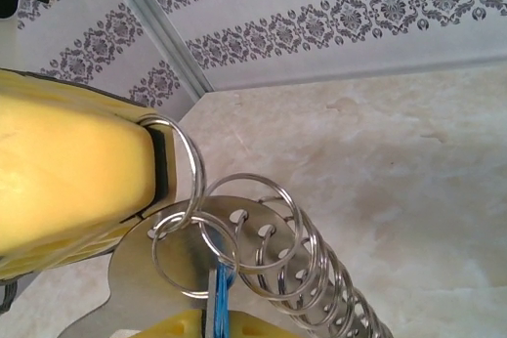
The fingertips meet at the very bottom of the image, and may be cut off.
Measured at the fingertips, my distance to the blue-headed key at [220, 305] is 1.6cm.
